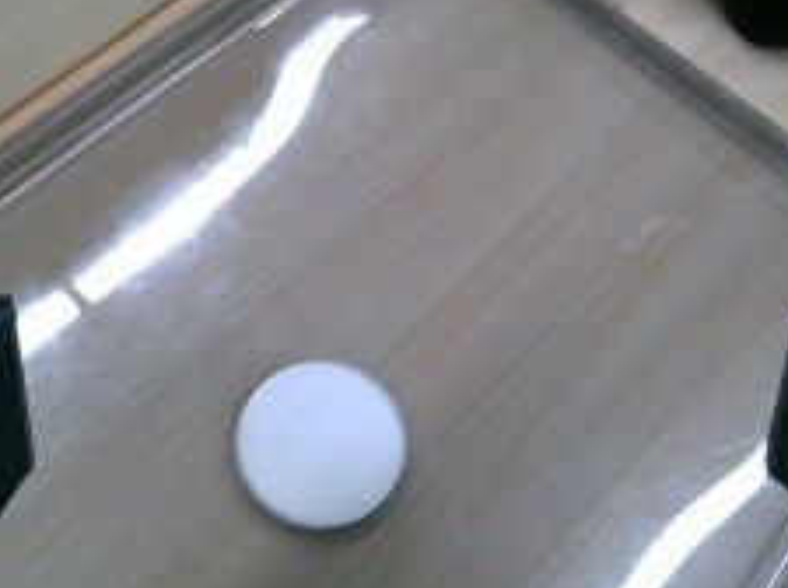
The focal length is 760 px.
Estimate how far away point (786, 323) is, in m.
0.19
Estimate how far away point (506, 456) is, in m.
0.17
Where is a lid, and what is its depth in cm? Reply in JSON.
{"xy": [404, 176], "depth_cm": 19.3}
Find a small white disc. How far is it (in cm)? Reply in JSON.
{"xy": [323, 439], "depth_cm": 16.1}
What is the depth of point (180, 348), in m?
0.17
